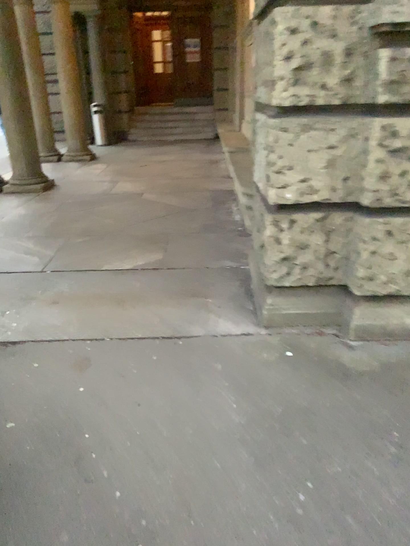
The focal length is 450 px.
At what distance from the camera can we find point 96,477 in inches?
70.2

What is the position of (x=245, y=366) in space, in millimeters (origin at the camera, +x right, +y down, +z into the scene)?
(224, 540, 2449)

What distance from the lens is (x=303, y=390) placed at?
2.25 m

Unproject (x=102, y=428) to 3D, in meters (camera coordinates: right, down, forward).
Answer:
(-0.46, 0.73, 2.04)

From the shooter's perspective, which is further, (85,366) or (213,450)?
(85,366)

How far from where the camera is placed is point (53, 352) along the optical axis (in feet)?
8.60

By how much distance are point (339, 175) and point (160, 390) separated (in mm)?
1480

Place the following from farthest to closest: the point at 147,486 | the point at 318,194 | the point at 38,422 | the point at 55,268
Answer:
the point at 55,268
the point at 318,194
the point at 38,422
the point at 147,486

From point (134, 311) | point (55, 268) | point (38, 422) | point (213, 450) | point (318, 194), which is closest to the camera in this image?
point (213, 450)

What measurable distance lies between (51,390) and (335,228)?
176cm

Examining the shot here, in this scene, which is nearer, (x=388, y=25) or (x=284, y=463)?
(x=284, y=463)

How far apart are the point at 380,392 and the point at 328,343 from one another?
47 cm

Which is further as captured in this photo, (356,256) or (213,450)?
(356,256)

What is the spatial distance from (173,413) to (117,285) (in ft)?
4.92

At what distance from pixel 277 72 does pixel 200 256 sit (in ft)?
6.31

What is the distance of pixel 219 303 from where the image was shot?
3.14 m

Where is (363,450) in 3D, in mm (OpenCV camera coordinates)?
(660, 761, 1882)

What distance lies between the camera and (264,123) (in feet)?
7.96

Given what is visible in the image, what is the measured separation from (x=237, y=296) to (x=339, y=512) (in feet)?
5.80

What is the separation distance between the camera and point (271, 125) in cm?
238

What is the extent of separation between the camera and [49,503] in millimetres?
1674

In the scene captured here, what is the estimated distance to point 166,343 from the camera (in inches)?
106

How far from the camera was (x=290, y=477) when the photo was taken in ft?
5.79
